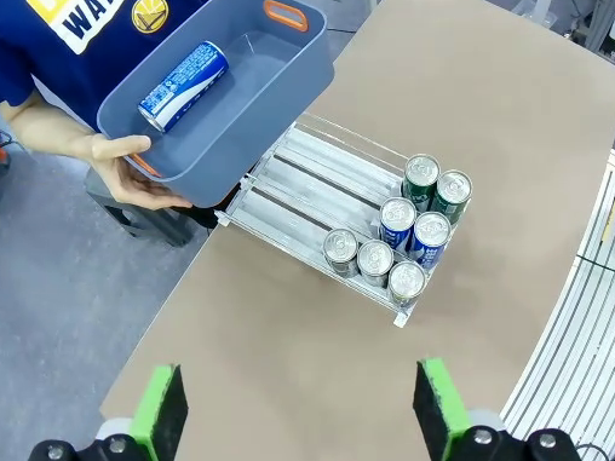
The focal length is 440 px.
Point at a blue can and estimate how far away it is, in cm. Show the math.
Position in the image: (397, 213)
Edge pixels: (380, 219), (410, 227)
Apparent size = √((410 − 380)² + (227 − 219)²) = 31 px
Real size ≈ 4.4 cm
Depth = focal length × real size ÷ apparent size = 440 × 4.4 ÷ 31 = 62.5 cm
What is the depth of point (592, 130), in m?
0.727
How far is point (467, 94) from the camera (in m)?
0.792
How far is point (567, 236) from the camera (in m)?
0.680
